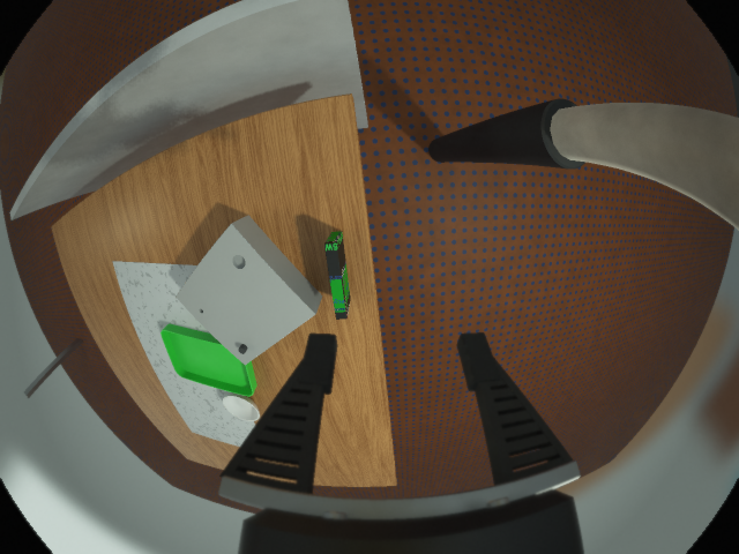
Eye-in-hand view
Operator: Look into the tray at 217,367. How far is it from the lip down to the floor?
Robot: 2 centimetres
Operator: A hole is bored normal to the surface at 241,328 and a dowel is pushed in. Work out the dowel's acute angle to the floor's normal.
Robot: 0°
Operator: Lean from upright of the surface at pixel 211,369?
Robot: 90°
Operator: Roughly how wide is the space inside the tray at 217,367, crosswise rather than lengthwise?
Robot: 11 centimetres
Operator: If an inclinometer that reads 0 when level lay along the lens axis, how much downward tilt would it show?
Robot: 66°
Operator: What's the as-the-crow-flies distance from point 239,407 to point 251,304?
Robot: 30 centimetres
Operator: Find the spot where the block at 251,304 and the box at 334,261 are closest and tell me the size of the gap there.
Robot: 2 centimetres
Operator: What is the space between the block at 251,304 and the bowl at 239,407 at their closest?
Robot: 12 centimetres
